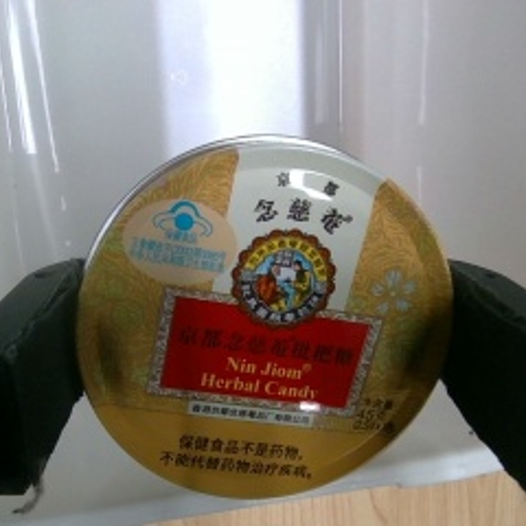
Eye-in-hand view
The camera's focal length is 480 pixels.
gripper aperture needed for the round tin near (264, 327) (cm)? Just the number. 6
